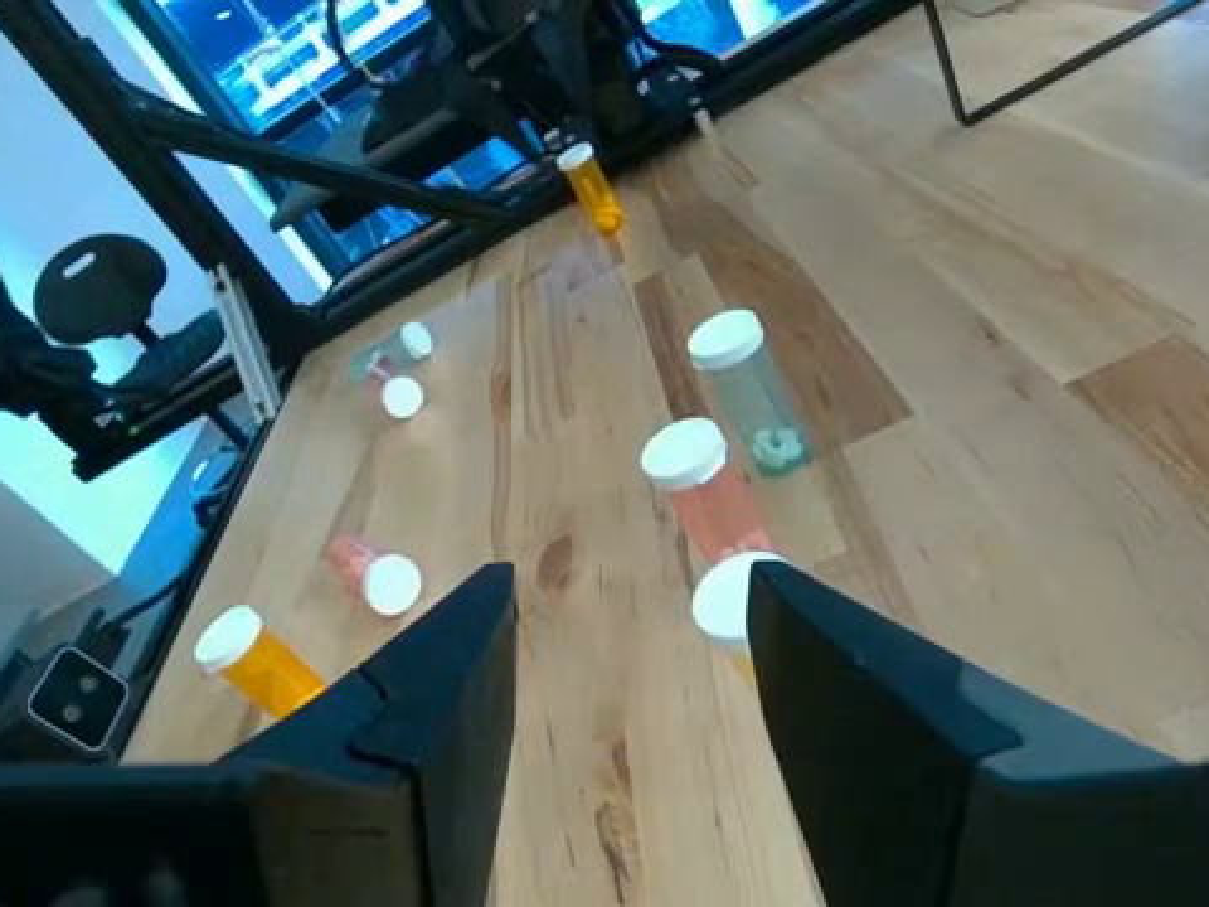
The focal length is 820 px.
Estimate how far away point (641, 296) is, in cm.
49.1
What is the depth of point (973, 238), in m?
0.361
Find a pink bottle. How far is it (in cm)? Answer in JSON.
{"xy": [688, 469], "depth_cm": 23.9}
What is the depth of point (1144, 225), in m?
0.310
